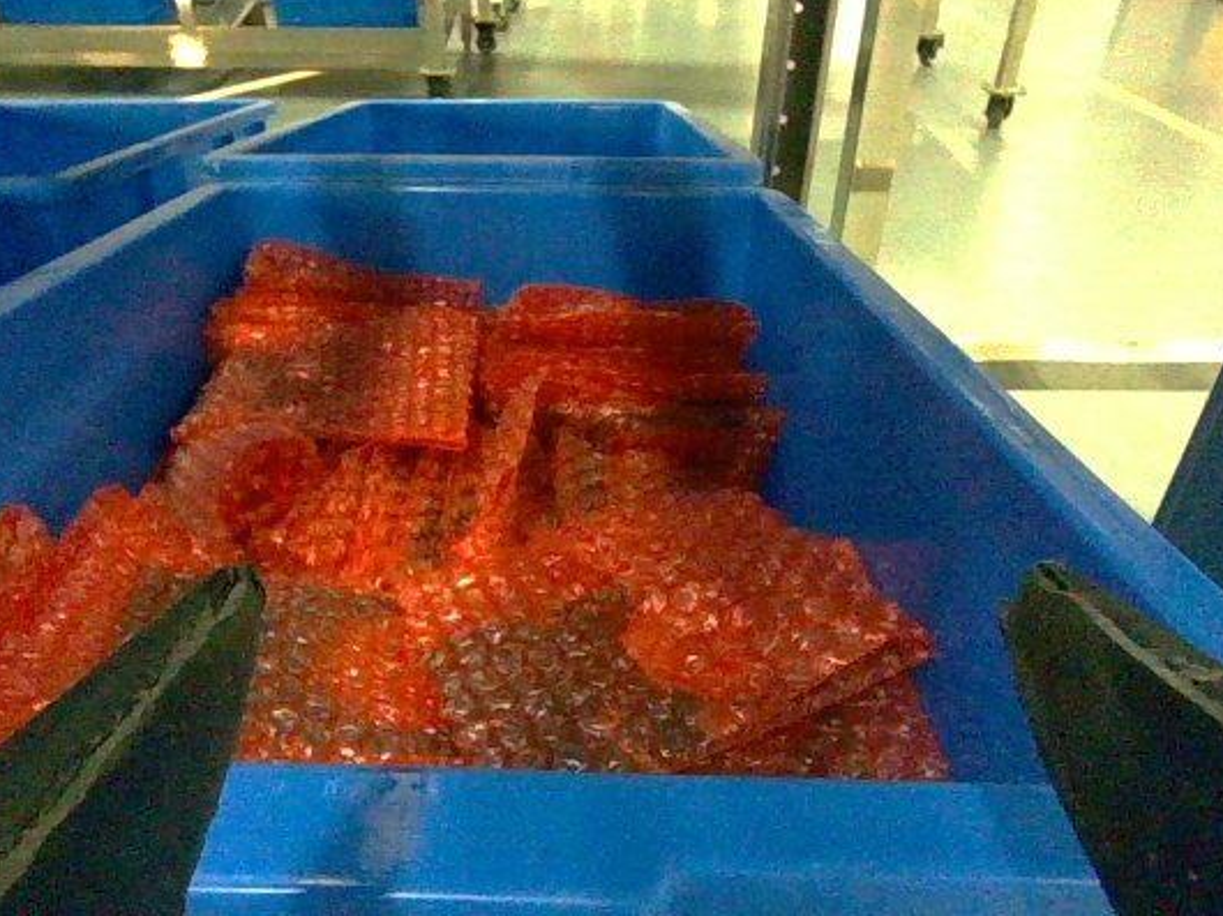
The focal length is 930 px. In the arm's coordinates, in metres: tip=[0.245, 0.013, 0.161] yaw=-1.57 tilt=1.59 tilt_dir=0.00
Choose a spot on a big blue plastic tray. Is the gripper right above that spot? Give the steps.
Big blue plastic tray: at (44, 395)
Where the gripper would land: (607, 882)
Gap right in the picture ≈ -0.206 m
Gap up in the picture ≈ 0.230 m
Picture right, in the arm's axes = (cos(yaw), sin(yaw)) = (cos(-1.57), sin(-1.57)) = (0.001, -1.000)
Picture up, in the arm's axes = (-sin(yaw), cos(yaw)) = (1.000, 0.001)
Move = gap right × picture right + gap up × picture up = -0.206 × (0.001, -1.000) + 0.230 × (1.000, 0.001) = (0.230, 0.206) m
New position = tip + move = (0.245, 0.013) + (0.230, 0.206) = (0.475, 0.219) m
Length of the move = √(0.230² + 0.206²) = 0.309 m
Lined up (within 0.02 m)? 0.309 ≥ 0.02, so no
